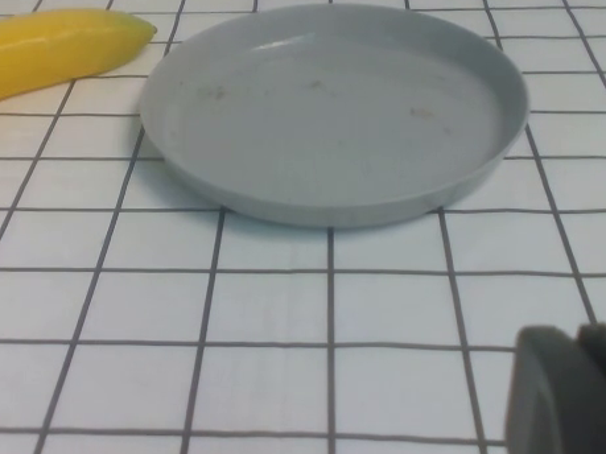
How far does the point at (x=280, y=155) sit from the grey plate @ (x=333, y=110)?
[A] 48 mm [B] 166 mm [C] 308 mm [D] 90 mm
[A] 48 mm
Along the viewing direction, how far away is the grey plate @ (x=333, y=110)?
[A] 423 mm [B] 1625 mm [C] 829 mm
[A] 423 mm
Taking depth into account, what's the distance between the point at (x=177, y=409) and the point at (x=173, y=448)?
16 mm
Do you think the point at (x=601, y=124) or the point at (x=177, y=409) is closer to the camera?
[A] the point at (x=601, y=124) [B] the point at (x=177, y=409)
[B] the point at (x=177, y=409)
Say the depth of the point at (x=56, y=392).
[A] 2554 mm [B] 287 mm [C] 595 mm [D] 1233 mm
[B] 287 mm
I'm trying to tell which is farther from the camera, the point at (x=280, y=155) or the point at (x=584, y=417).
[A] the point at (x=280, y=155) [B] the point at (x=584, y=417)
[A] the point at (x=280, y=155)
